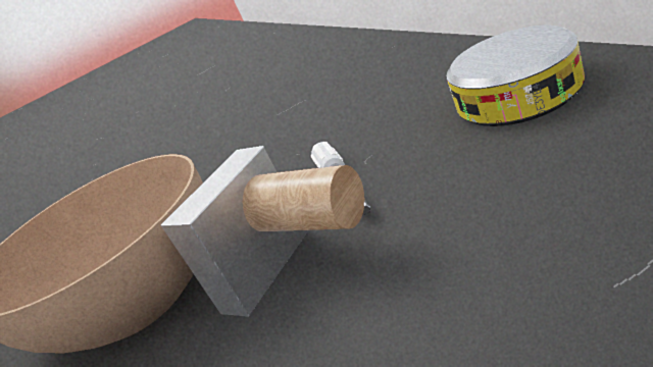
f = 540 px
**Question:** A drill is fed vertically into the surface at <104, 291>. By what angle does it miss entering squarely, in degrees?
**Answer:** 82

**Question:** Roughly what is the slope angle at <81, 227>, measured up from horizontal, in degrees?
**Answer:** 71

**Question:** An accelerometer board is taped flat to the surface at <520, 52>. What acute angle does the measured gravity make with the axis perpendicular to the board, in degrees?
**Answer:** 0

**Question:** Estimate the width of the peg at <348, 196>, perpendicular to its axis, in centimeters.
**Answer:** 3.2

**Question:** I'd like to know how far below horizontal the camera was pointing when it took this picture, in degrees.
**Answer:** 26

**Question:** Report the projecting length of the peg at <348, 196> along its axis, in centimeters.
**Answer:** 5.8

